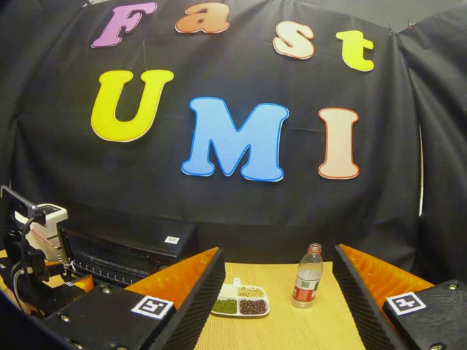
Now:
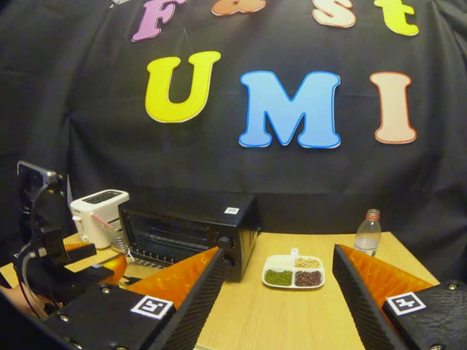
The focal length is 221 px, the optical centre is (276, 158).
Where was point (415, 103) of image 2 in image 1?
[360, 139]
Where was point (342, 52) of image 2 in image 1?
[295, 84]
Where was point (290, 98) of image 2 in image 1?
[237, 128]
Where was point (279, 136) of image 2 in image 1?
[222, 166]
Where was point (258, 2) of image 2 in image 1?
[222, 23]
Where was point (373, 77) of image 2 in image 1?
[322, 112]
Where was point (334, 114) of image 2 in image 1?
[279, 147]
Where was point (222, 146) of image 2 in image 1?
[164, 171]
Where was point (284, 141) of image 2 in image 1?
[227, 171]
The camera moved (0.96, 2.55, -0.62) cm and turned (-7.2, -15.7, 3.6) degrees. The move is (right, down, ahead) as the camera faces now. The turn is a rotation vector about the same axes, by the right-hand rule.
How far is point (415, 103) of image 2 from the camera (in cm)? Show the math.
Match in image 1: (360, 139)
Lens distortion: too large to triangulate
Depth by eye ≈ 69.9 cm
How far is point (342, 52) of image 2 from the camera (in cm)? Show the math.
Match in image 1: (295, 84)
Lens distortion: too large to triangulate
Depth by eye ≈ 70.9 cm
